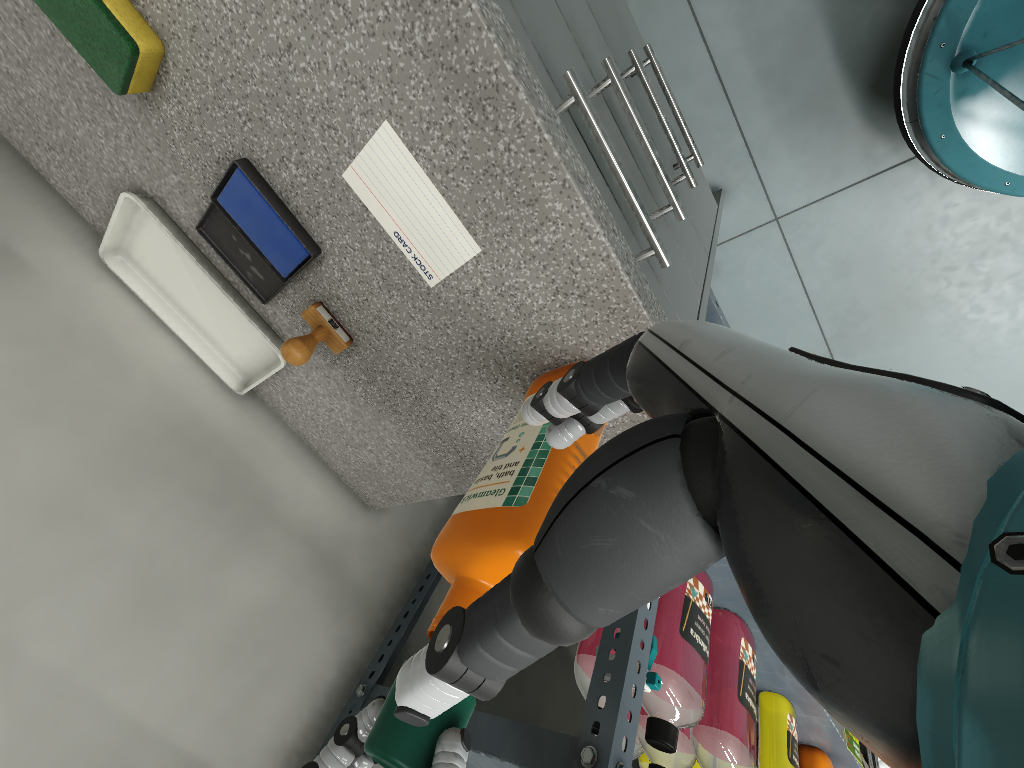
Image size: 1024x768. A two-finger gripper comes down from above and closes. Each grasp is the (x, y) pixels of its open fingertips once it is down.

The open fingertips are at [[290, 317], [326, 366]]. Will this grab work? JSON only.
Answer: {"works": true}

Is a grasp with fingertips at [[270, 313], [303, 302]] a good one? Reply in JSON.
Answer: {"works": false, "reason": "misses"}

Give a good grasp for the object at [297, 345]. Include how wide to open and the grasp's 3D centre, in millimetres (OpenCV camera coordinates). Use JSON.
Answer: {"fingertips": [[287, 319], [322, 366]], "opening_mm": 64, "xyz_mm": [-234, -46, 512]}

